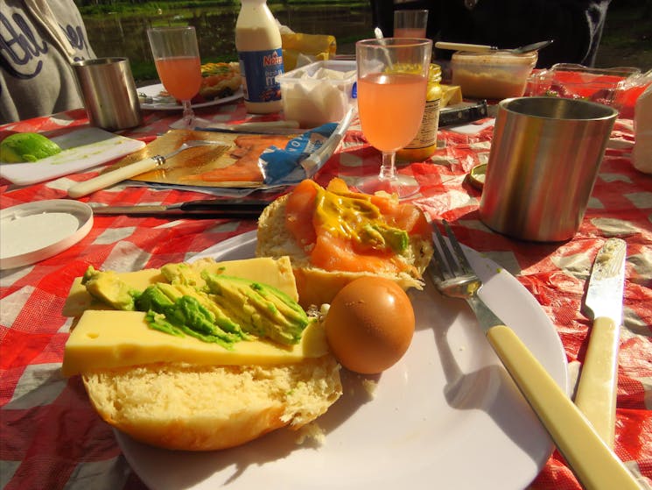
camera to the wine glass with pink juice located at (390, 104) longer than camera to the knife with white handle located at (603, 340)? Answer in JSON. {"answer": true}
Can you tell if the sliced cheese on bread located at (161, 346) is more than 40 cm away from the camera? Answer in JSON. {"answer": false}
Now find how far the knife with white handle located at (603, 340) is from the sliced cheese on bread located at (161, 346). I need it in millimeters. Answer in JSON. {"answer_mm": 222}
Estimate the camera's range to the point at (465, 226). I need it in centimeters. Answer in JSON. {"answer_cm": 38.3}
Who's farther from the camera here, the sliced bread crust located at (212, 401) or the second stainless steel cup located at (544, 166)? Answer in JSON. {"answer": "second stainless steel cup"}
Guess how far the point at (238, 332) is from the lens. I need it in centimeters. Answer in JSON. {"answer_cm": 23.6}
